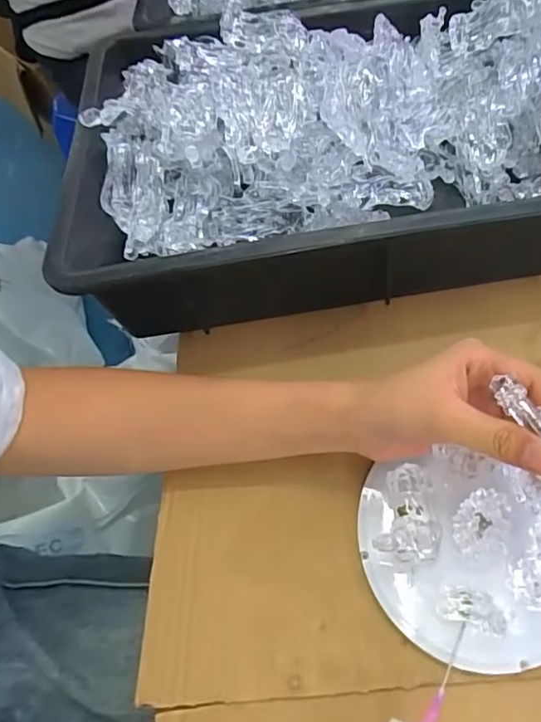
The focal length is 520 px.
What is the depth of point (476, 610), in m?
0.26
